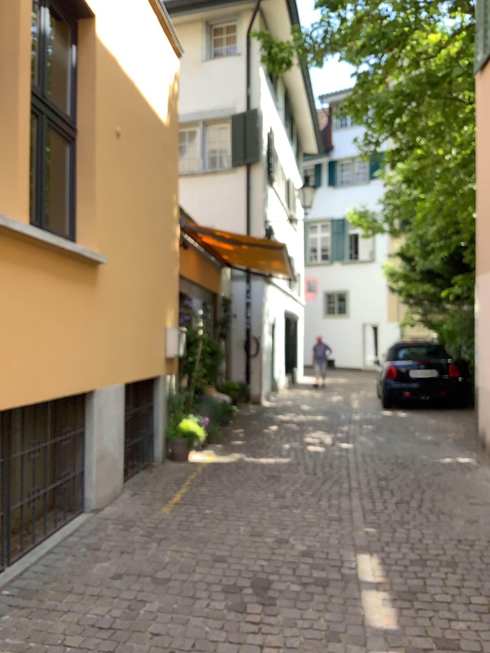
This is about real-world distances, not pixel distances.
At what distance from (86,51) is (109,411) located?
9.84 feet

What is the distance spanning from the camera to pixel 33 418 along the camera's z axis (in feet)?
11.9

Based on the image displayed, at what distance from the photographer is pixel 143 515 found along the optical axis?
14.2 feet

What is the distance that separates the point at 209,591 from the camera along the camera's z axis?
3.08 metres

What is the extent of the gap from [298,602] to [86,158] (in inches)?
143

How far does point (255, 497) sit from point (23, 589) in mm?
2251

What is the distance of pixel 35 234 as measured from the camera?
3.44 meters

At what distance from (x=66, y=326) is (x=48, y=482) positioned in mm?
1123

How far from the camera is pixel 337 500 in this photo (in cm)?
485

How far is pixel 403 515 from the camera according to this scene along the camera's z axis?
443cm

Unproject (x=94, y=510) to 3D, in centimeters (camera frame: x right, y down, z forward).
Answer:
(-122, 150, 443)

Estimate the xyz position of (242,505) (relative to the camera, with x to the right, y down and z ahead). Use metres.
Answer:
(-0.03, 1.53, 4.66)

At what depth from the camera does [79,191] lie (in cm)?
447

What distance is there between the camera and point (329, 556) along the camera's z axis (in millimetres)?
3609

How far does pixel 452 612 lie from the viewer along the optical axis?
2.91 m

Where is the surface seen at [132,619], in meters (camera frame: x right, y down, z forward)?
(-0.57, 1.49, 2.77)
